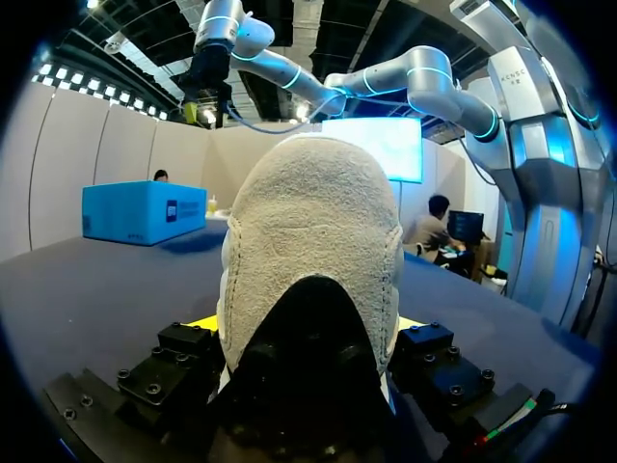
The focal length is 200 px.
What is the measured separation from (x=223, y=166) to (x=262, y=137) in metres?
0.643

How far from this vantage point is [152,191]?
33.6cm

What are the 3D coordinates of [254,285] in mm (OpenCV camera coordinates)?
(-15, 14, 54)

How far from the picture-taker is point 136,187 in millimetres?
313

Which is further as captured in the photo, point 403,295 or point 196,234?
point 196,234

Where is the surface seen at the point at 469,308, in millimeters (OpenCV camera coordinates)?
(208, 92, 186)

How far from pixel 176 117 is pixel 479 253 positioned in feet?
22.295

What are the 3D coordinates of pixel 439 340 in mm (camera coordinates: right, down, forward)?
(53, 42, 61)

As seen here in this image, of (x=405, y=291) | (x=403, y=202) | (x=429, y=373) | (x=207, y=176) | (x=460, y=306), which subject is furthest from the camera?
(x=207, y=176)

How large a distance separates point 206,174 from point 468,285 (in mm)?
2891

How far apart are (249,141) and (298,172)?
2666 millimetres

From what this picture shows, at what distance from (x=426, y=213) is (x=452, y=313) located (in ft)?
7.265

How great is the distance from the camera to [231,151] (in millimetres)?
2373

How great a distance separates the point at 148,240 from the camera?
341 millimetres

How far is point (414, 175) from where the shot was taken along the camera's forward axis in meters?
1.586

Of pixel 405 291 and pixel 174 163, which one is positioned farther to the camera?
pixel 174 163

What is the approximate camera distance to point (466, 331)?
0.459 feet

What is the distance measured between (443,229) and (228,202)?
2.505 m

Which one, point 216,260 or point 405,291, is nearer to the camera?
point 405,291

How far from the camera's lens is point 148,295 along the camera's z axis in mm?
164

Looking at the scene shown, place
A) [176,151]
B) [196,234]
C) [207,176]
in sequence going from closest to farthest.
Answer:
[196,234]
[176,151]
[207,176]

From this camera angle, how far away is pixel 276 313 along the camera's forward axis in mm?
51

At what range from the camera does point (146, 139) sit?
1.639 meters
